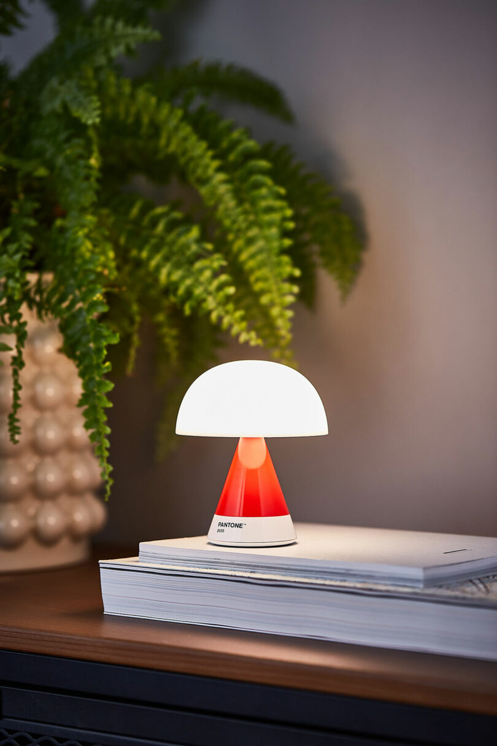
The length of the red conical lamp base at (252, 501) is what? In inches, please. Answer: 3.9 inches or so.
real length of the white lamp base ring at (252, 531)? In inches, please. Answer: Approximately 3.0 inches.
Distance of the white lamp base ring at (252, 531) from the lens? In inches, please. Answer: The depth is 39.8 inches.
